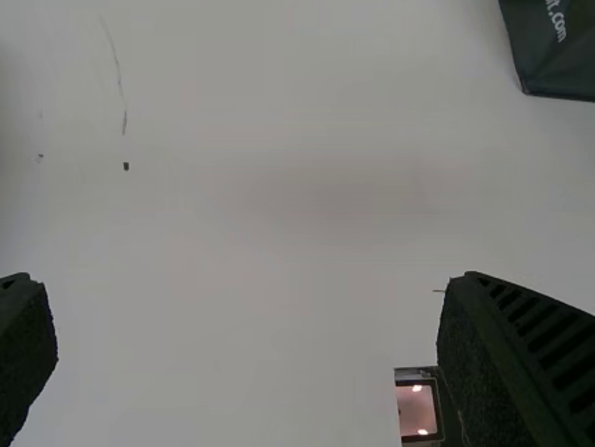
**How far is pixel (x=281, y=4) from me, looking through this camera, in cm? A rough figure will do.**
48 centimetres

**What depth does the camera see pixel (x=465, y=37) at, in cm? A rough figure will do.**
52 centimetres

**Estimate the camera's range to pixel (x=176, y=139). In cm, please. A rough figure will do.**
40 centimetres

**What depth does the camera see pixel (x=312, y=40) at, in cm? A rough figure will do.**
47 centimetres

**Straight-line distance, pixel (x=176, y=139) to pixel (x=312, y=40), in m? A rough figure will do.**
0.16 metres

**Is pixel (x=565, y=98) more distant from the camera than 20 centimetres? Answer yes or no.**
yes

